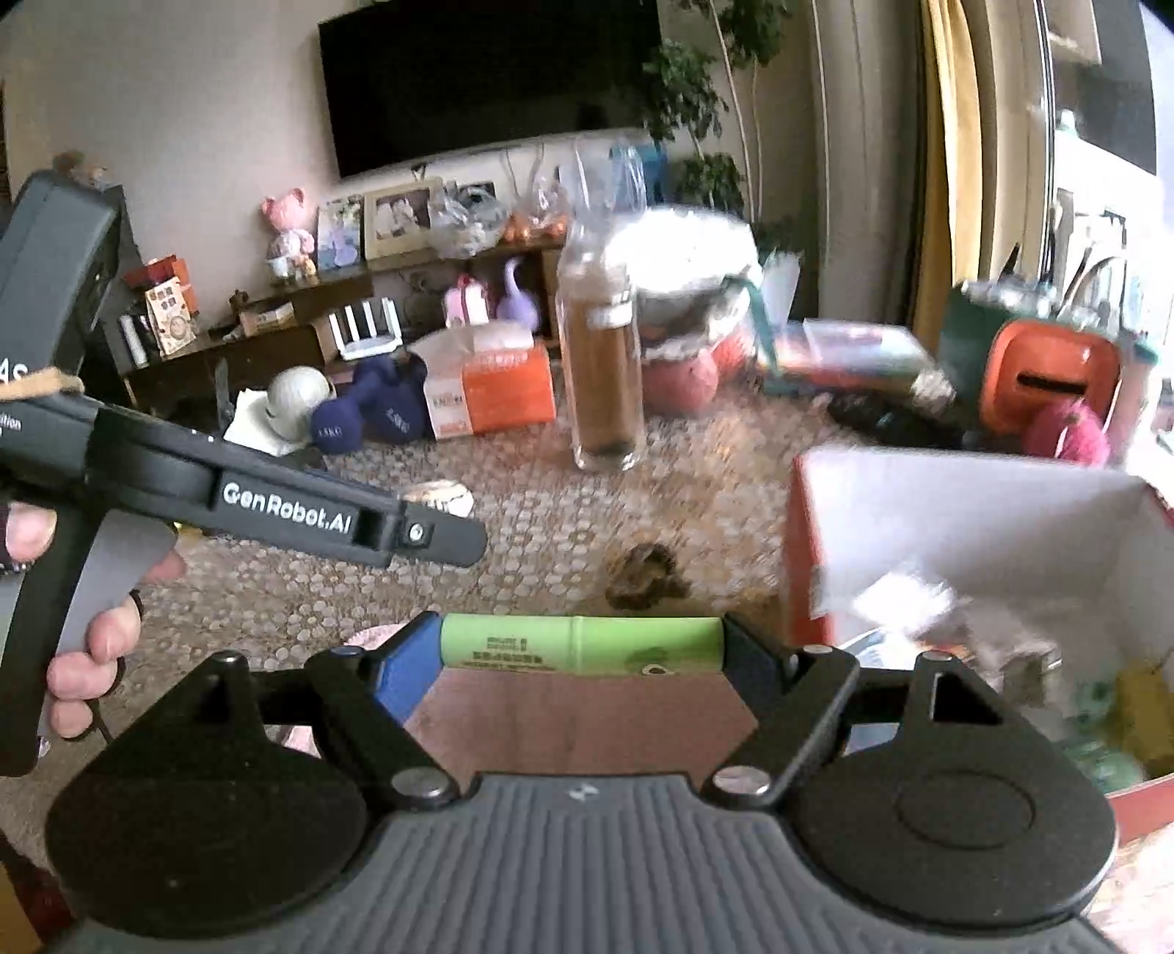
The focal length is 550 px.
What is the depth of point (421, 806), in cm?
5.0
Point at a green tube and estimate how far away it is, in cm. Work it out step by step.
Pixel: (580, 644)
Opposite edges: (581, 675), (582, 616)
Span in the image = sqrt((582 - 581)^2 + (675 - 616)^2) = 59 px
Physical span ≈ 1.6 cm
Distance from the camera = focal length * physical span / span in the image = 550 * 1.6 / 59 = 14.9 cm
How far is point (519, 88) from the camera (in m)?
1.540
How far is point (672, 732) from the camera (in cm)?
27.7
